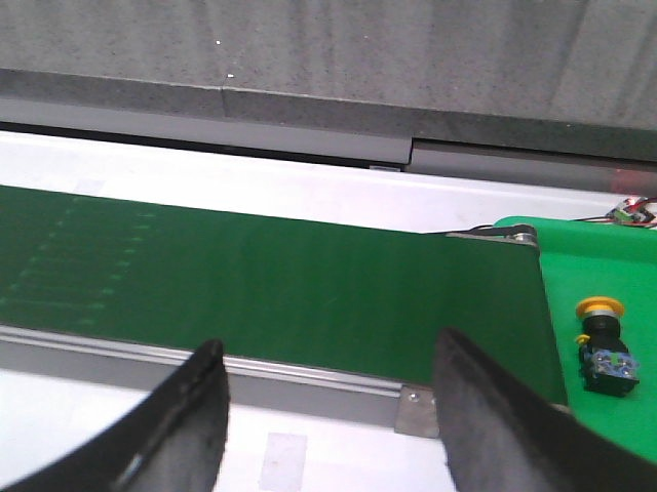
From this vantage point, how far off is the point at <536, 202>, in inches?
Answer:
about 22.9 in
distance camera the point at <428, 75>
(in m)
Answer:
about 0.597 m
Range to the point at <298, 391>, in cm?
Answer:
about 41.1 cm
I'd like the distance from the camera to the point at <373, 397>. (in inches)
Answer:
about 15.2 in
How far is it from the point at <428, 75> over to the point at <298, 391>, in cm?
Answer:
about 39.2 cm
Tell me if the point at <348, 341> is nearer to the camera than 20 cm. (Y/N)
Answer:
N
